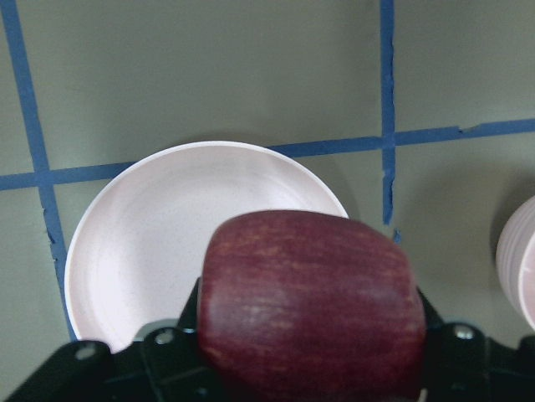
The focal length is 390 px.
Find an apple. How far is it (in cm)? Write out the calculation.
Position in the image: (311, 311)
Edges: (198, 306), (421, 306)
Size in the image = 421 - 198 = 223 px
True size ~ 6.6 cm
Depth = focal length * true size / size in the image = 390 * 6.6 / 223 = 11.5 cm
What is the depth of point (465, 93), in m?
0.284
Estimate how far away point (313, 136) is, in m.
0.279
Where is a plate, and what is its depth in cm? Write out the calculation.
Position in the image: (142, 236)
Edges: (65, 295), (292, 159)
Size in the image = sqrt((292 - 65)**2 + (295 - 159)**2) = 265 px
True size ~ 17.3 cm
Depth = focal length * true size / size in the image = 390 * 17.3 / 265 = 25.5 cm
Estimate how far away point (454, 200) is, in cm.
30.1
